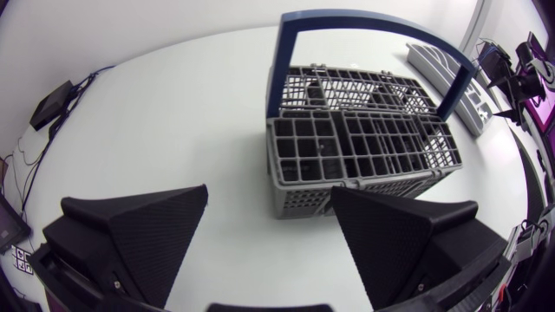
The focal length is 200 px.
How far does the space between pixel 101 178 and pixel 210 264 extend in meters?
0.25

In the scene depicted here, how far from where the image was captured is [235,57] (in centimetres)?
44.0

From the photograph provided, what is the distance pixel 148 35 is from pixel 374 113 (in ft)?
2.07

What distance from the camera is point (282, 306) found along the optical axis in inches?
6.64

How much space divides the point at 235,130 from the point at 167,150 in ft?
0.39

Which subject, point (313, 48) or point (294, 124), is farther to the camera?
point (313, 48)

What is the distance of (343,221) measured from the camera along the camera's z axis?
0.09m

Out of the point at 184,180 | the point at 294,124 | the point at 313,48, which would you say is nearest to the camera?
the point at 294,124

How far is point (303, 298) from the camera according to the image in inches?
6.86

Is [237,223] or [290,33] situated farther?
[237,223]

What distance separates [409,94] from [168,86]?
45.3 centimetres

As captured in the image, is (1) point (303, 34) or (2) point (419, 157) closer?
(2) point (419, 157)

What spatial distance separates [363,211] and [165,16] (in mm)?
637

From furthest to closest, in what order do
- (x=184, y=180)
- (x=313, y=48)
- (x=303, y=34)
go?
(x=303, y=34), (x=313, y=48), (x=184, y=180)

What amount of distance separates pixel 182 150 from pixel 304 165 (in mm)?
217

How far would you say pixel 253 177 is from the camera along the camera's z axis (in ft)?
0.88

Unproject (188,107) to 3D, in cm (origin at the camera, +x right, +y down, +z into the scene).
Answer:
(-15.3, -6.5, 34.7)

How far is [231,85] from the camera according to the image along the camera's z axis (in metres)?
0.38

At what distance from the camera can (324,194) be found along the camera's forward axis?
0.524 feet

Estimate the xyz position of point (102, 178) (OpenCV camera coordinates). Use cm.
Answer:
(-30.0, 6.6, 25.5)

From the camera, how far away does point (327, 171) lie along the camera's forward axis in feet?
0.49

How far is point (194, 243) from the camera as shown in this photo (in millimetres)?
213

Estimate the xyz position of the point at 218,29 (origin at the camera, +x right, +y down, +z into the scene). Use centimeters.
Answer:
(-16.1, -35.3, 53.1)
